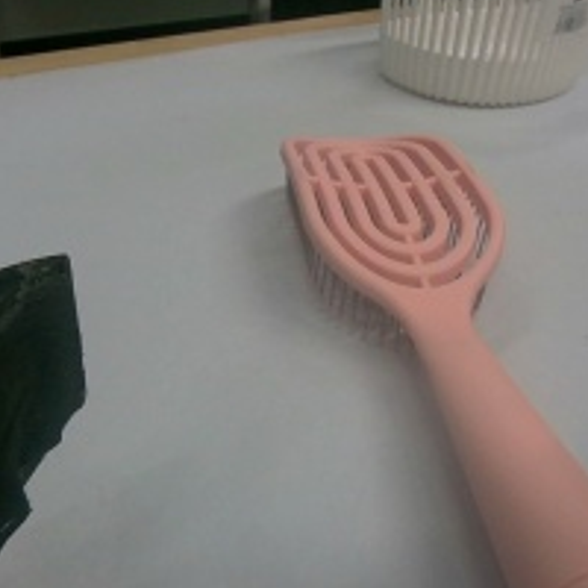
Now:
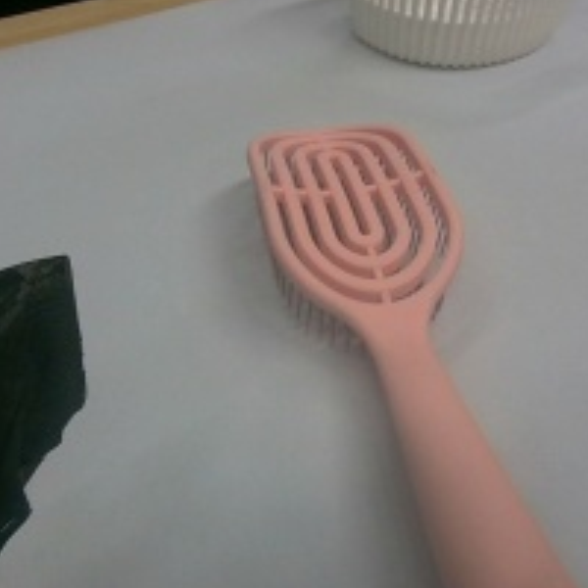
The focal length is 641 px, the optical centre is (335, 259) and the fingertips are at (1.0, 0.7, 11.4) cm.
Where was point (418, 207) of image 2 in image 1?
[457, 201]
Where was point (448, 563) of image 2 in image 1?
[506, 535]
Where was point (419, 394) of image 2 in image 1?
[466, 370]
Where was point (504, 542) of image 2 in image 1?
[570, 510]
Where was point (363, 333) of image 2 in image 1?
[401, 316]
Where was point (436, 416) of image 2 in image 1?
[486, 390]
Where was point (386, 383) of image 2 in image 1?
[427, 363]
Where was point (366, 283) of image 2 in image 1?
[404, 268]
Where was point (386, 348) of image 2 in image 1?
[427, 329]
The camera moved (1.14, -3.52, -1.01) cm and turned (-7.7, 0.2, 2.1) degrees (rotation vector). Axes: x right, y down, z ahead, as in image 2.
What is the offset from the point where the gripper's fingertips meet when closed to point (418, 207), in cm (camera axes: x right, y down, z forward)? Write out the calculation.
In image 1: (457, 201)
Lens distortion: small
Corrected for the turn = (457, 201) rotated by (7.7, -0.2, -2.1) degrees = (453, 108)
Parallax in y = 108 − 207 = -99 px
Pixels from centre = 108 − 259 = -151 px
Depth = (focal length × move down − pixels from centre × move ahead) / parallax = (641 × (-3.52) − (-151) × (-1.01)) / (-99) = (-2256.32 − 152.51) / (-99) = -2408.83 / (-99) = 24.3 cm
Right of the camera = (x − centre x) × depth / focal length = (418 − 335) × 24.3 / 641 = 3.1 cm
Down from the camera = (y − centre y) × depth / focal length = (207 − 259) × 24.3 / 641 = -2.0 cm
From the fingertips = (right, down, depth) − fingertips = (3.1, -2.0, 24.3) − (1.0, 0.7, 11.4) = (2.1, -2.7, 12.9) cm
Between the fingers? no
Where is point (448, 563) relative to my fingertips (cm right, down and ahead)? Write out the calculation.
In image 1: (506, 535)
Lens distortion: small
Corrected for the turn = (506, 535) rotated by (7.7, -0.2, -2.1) degrees = (504, 432)
Parallax in y = 432 − 563 = -131 px
Pixels from centre = 432 − 259 = 173 px
Depth = (focal length × move down − pixels from centre × move ahead) / parallax = (641 × (-3.52) − 173 × (-1.01)) / (-131) = (-2256.32 − (-174.73)) / (-131) = -2081.59 / (-131) = 15.9 cm
Right of the camera = (x − centre x) × depth / focal length = (448 − 335) × 15.9 / 641 = 2.8 cm
Down from the camera = (y − centre y) × depth / focal length = (563 − 259) × 15.9 / 641 = 7.5 cm
From the fingertips = (right, down, depth) − fingertips = (2.8, 7.5, 15.9) − (1.0, 0.7, 11.4) = (1.8, 6.8, 4.5) cm
Between the fingers? no
